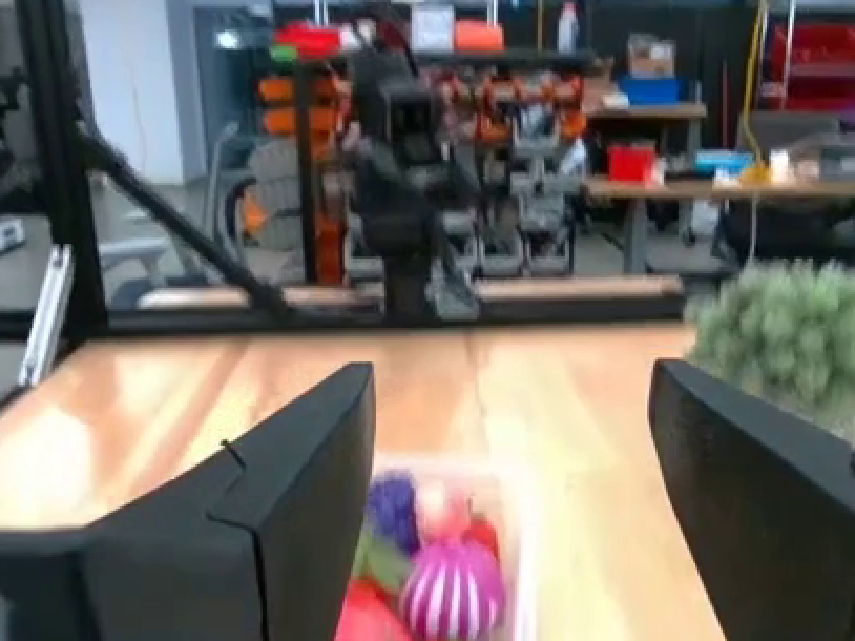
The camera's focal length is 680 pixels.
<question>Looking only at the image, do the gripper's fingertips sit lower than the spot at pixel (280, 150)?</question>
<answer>Yes.</answer>
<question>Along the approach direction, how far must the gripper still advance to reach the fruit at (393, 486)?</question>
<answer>~22.5 centimetres.</answer>
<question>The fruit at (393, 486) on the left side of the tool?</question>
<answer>Yes.</answer>
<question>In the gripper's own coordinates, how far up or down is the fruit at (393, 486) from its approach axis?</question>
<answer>Down by 19.5 centimetres.</answer>
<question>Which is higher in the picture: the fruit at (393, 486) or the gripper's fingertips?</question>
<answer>The gripper's fingertips.</answer>
